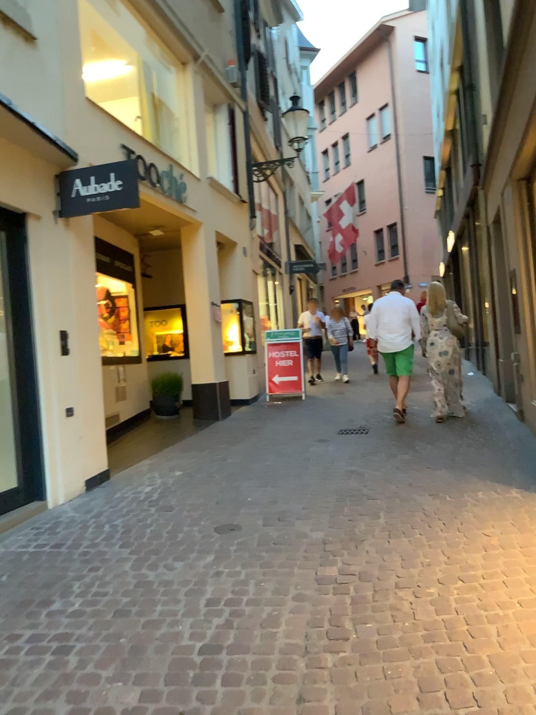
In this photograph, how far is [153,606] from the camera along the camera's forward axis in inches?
114

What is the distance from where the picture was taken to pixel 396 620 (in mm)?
2594

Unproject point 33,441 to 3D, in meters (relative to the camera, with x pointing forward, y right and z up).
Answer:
(4.57, -1.79, -0.70)

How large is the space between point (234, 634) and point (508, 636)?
1.13 m

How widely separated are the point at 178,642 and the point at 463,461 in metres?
3.12

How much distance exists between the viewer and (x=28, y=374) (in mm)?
4605

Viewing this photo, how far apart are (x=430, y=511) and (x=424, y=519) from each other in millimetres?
156

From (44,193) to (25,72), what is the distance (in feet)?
2.95

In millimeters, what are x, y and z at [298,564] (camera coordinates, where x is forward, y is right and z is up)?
(3277, 175, -1177)

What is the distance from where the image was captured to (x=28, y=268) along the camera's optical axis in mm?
4668

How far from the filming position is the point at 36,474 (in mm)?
4574

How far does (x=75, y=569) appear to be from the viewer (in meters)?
3.37

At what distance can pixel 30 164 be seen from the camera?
468 cm

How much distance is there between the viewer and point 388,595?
2824 mm

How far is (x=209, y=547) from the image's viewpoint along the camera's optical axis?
11.8ft

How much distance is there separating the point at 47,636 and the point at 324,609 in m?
1.24

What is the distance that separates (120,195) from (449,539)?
3.53 meters

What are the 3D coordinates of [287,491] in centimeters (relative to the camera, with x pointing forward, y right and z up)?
(459, 16, -109)
